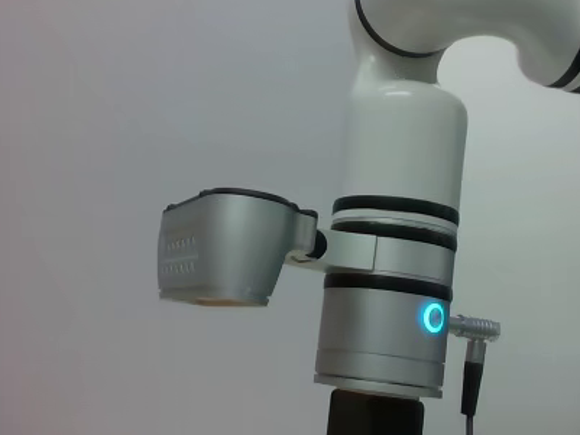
Has point (158, 7) got more than 2000 millimeters of space between it and the camera? Write 1 for yes and 0 for no. -> 0
Out of point (31, 71) and point (501, 311), which is closer in? -> Point (31, 71)
Give the 3D distance separating point (248, 46) and point (31, 71). -> 229 millimeters
Seen from the camera, which is farther off, point (28, 344) or point (560, 120)? -> Point (560, 120)
Guess how far point (142, 249) is from the lens. -> 891 millimeters
Find the distance between point (248, 46) and the camera. -> 884 millimeters
